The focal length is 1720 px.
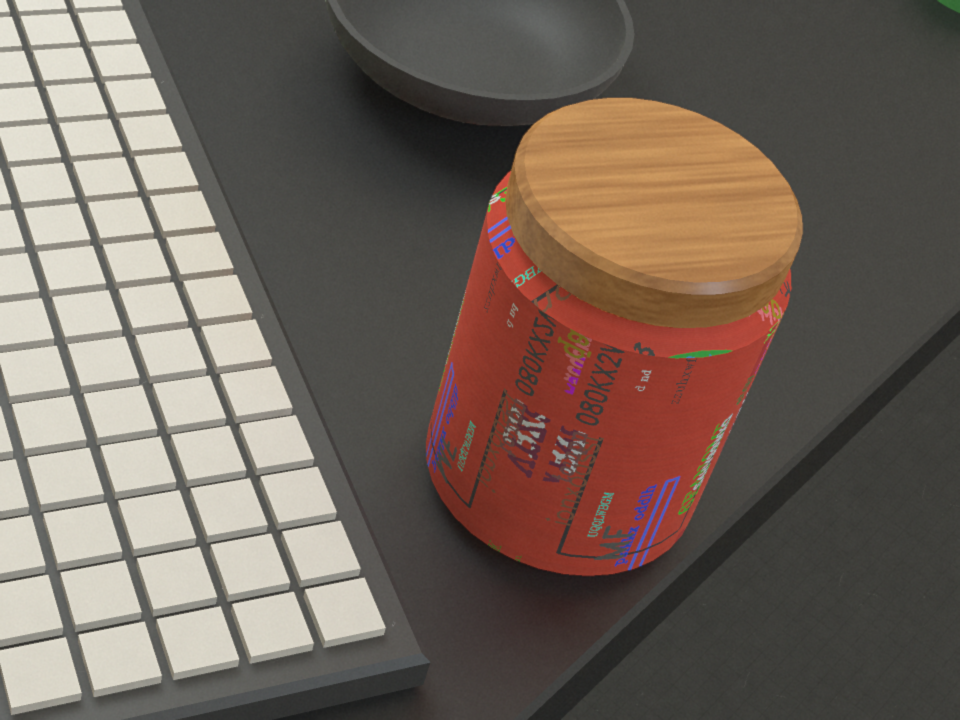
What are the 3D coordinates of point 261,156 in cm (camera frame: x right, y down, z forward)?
(-7.3, -6.8, 57.6)

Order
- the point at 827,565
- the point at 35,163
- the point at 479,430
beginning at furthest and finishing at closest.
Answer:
the point at 827,565, the point at 35,163, the point at 479,430

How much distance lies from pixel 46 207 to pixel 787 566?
133.3 centimetres

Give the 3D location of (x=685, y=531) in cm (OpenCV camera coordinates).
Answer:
(5.9, 4.9, 49.7)

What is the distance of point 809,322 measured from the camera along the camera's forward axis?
573mm

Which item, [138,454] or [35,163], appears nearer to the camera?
[138,454]

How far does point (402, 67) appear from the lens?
57.5 centimetres

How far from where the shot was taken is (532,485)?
1.470 ft

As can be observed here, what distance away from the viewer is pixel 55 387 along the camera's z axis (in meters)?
0.464

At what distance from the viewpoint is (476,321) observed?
439 millimetres

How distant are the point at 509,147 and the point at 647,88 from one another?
0.241 feet

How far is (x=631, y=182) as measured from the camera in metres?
0.422

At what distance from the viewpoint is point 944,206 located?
0.635 m

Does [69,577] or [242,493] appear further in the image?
[242,493]

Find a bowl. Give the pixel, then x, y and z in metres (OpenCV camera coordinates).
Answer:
(487,53), at (0.003, -0.113, 0.637)

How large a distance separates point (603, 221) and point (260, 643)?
132 millimetres

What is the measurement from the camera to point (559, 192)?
16.29 inches

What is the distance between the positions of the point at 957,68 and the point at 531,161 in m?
0.346
